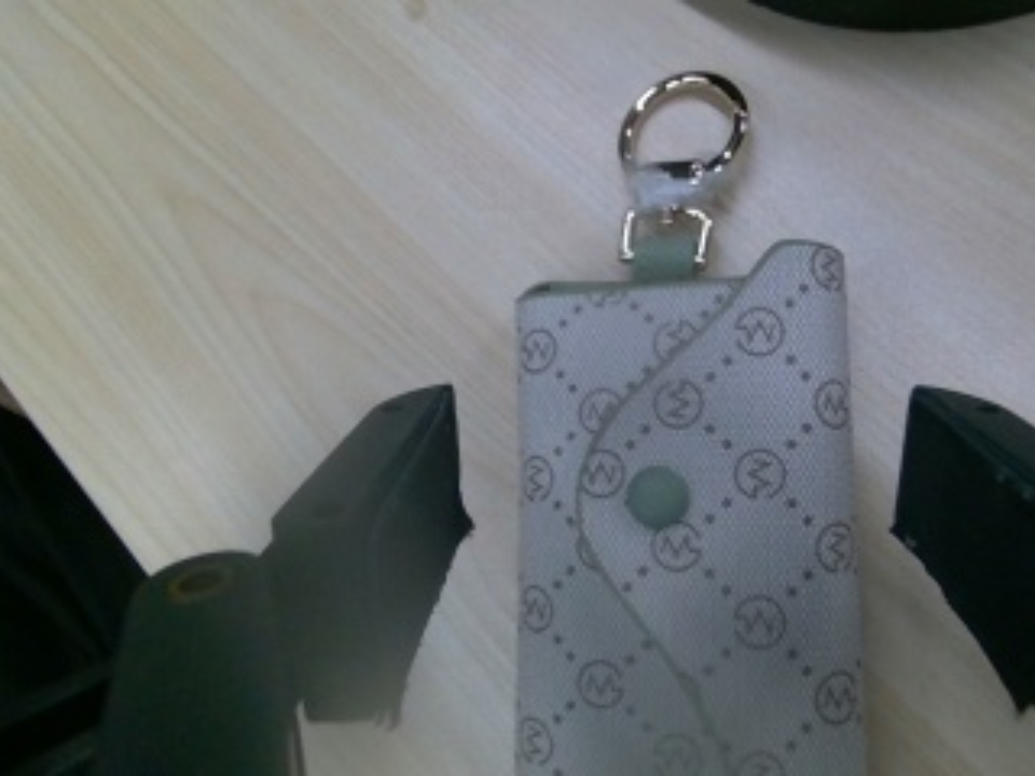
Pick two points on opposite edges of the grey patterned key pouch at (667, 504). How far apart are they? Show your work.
True size ≈ 5.8 cm
Opposite edges: (525, 504), (849, 504)
Size in pixels = 849 - 525 = 324 px
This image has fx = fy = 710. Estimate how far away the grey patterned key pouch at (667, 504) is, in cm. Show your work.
Depth = focal length · true size / size in pixels = 710 · 5.8 / 324 = 12.7 cm
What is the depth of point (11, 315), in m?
0.194
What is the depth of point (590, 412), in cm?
12.9
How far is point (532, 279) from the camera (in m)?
0.159
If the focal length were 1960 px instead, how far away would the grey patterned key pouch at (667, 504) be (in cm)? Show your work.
Depth = focal length · true size / size in pixels = 1960 · 5.8 / 324 = 35.1 cm
